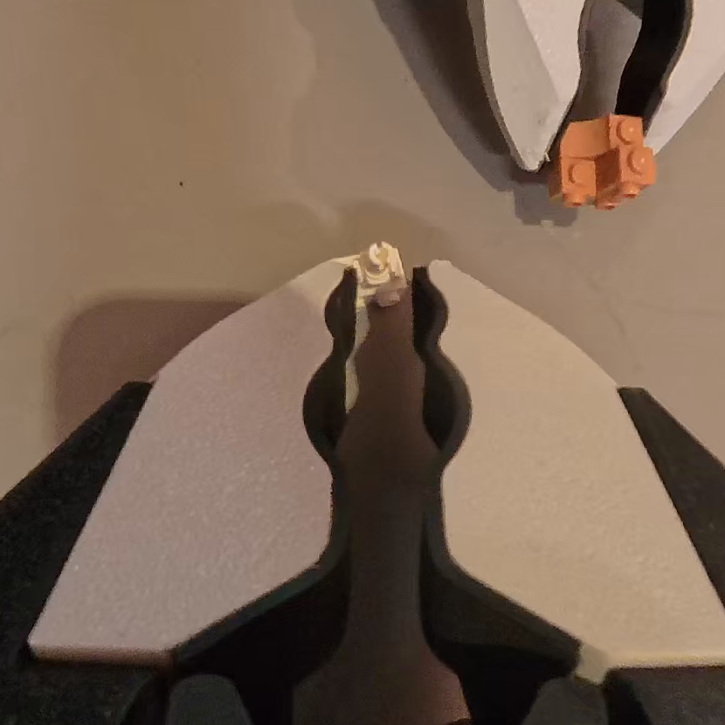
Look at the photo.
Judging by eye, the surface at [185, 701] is 6.1 centimeters from the camera.
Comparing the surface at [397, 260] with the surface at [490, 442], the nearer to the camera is the surface at [490, 442].
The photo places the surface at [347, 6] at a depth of 17.8 centimeters.
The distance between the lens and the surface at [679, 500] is 7.9 centimeters.
